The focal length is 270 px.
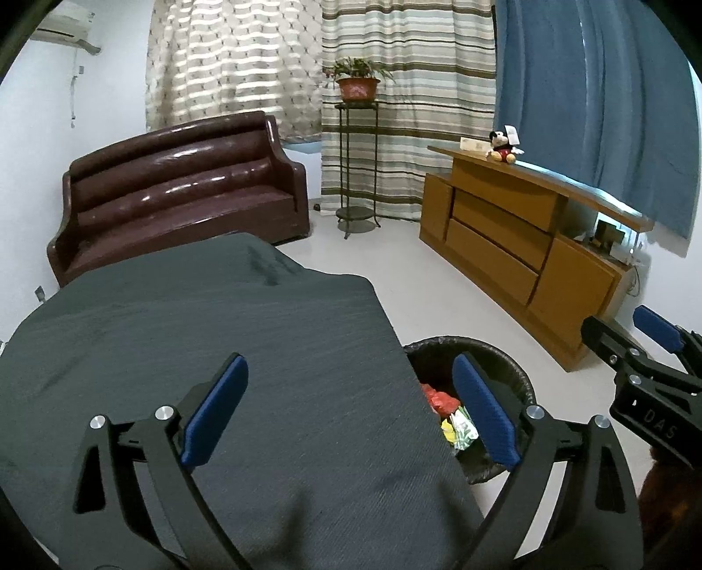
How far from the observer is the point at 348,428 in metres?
0.198

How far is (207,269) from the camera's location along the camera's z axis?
0.443 metres

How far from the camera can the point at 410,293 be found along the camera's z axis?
1352 millimetres

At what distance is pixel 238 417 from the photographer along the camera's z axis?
199 millimetres

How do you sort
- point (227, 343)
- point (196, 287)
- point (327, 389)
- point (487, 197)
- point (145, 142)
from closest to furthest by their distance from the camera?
1. point (327, 389)
2. point (227, 343)
3. point (196, 287)
4. point (487, 197)
5. point (145, 142)

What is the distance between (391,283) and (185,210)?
56.61 inches

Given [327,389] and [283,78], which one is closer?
[327,389]

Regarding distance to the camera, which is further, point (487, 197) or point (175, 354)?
point (487, 197)

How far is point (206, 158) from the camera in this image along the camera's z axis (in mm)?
1693

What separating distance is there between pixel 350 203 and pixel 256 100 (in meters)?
1.213

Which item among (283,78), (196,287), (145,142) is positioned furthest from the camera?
(283,78)

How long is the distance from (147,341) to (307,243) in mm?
1613

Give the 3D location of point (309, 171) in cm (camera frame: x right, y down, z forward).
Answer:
(-37.6, -99.0, 221.5)

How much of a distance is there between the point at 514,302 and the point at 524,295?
2.96 inches

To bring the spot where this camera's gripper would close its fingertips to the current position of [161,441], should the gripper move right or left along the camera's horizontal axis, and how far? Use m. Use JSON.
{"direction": "left", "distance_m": 0.051}

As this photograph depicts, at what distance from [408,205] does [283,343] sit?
79.43 inches

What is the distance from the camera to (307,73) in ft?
5.624

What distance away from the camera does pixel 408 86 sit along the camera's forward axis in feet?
5.146

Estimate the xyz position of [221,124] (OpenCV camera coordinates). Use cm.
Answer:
(-100.8, -123.1, 165.0)

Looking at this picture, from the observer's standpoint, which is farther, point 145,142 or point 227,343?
point 145,142

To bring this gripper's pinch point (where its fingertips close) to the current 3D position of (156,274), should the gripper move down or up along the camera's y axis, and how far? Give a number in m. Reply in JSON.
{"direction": "up", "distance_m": 0.052}

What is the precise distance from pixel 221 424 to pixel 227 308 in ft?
0.888

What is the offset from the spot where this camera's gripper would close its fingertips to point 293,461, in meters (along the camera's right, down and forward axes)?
(-0.044, 0.102, 0.040)

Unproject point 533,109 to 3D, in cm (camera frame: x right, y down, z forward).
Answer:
(109.3, -104.4, 108.6)

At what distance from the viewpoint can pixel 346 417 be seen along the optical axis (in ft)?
0.679

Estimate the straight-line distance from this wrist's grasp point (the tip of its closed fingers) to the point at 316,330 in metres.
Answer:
0.168

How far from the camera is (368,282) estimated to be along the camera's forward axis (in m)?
0.374
